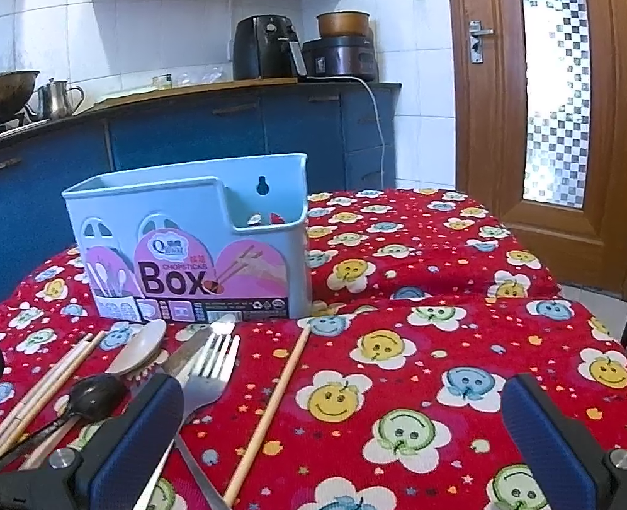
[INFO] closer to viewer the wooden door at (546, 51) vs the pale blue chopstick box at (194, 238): pale blue chopstick box
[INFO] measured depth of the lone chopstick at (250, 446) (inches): 6.4
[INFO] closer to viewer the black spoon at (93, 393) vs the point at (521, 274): black spoon at (93, 393)
